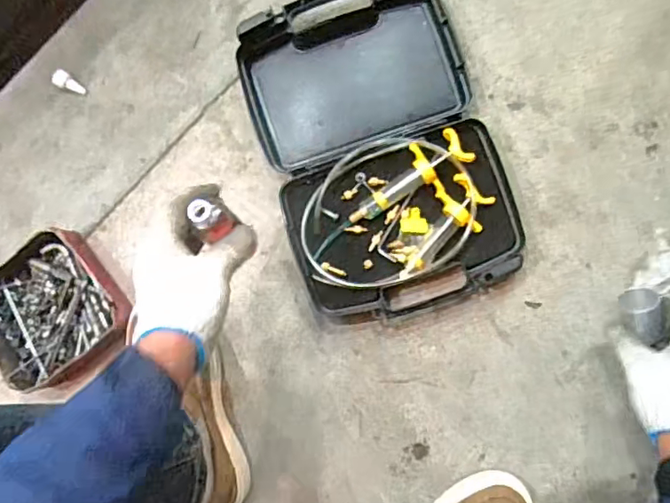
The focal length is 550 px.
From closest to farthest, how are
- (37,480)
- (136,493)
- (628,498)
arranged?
1. (37,480)
2. (136,493)
3. (628,498)

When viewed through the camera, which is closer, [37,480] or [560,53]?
[37,480]

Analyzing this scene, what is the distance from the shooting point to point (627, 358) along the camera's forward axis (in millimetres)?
520

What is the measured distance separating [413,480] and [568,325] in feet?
0.882

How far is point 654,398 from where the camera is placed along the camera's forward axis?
1.610 feet

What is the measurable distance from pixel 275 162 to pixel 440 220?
21.7 centimetres

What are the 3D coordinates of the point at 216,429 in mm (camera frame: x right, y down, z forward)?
(-137, 207, 643)

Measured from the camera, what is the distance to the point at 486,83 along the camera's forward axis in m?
0.687

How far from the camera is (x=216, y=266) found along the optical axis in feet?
1.520

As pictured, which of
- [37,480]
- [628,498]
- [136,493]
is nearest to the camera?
[37,480]

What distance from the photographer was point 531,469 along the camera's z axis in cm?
66.8

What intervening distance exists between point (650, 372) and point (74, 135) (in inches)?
28.55

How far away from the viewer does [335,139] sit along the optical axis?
705 millimetres

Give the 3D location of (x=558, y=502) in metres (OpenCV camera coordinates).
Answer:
(0.272, 0.305, 0.662)

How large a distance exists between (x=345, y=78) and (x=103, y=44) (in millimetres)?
322

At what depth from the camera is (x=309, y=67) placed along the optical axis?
2.297 ft

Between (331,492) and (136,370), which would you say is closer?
(136,370)

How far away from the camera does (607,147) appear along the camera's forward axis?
67.7 centimetres

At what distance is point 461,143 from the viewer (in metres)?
0.652

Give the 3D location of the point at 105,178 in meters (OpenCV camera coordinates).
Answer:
(-0.298, -0.095, 0.722)

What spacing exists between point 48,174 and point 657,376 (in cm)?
74.2

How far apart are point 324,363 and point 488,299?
220mm

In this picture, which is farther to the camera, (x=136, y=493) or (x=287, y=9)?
(x=287, y=9)
